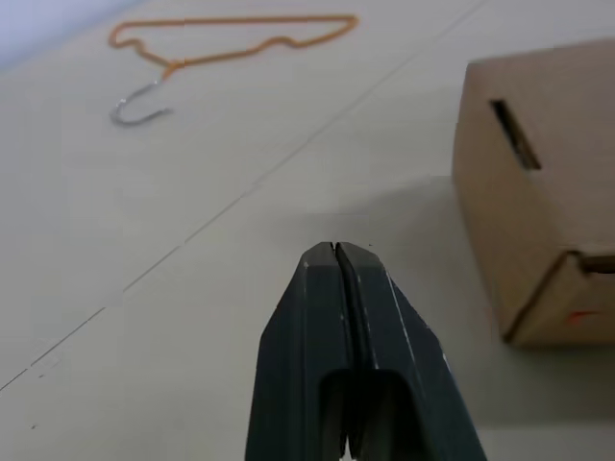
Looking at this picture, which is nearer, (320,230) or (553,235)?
(553,235)

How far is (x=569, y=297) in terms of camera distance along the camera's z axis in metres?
0.11

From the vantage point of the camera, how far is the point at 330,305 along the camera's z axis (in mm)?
65

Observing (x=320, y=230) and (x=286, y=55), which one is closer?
(x=320, y=230)

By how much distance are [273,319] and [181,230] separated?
17.3cm

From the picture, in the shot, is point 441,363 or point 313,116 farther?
point 313,116

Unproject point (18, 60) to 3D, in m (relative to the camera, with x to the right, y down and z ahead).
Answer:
(-0.351, -0.210, 0.455)

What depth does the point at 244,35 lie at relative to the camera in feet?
1.25

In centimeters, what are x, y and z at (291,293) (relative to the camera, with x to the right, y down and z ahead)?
(-0.3, 1.1, 6.9)

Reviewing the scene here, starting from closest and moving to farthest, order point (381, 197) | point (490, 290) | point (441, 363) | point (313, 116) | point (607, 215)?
point (441, 363) → point (607, 215) → point (490, 290) → point (381, 197) → point (313, 116)

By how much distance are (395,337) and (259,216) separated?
16.3 centimetres

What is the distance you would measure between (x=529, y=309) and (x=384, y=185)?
10.6 cm

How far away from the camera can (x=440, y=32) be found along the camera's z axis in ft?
1.02

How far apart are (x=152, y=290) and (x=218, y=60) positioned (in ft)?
0.84

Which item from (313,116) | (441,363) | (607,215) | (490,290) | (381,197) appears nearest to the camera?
(441,363)

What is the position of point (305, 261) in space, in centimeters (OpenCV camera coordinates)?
(0.0, 0.6, 7.6)

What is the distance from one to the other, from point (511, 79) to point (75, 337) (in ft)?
0.76

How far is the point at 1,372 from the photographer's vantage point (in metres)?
0.18

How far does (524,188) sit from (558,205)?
14mm

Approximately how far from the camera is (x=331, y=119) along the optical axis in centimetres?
26.3

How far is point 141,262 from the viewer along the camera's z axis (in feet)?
0.70

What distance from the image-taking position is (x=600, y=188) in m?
0.10

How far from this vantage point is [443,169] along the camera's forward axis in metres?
0.21
